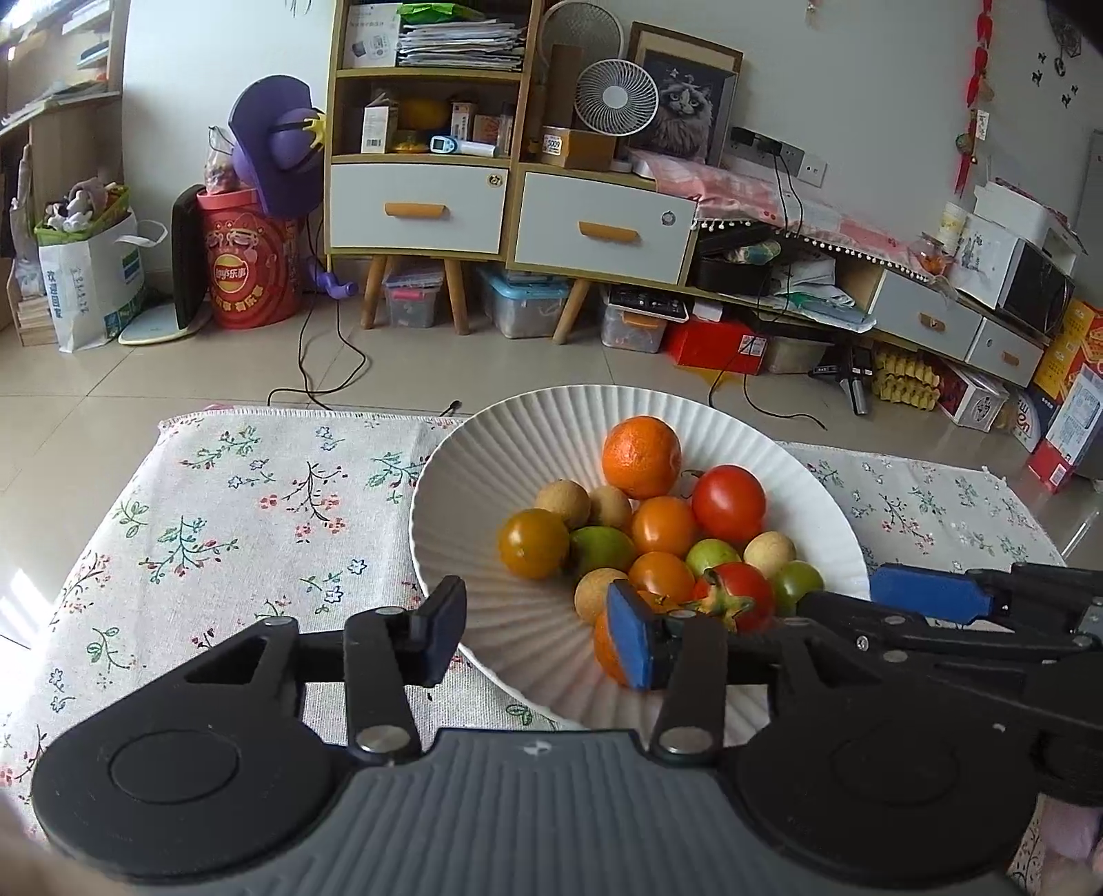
* **true width of the yellow-brown tomato:** 2.8 centimetres.
* **shallower of the yellow-brown tomato and the white ribbed bowl:** The yellow-brown tomato.
* **nearer item, the red bucket vs the floral tablecloth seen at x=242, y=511:** The floral tablecloth.
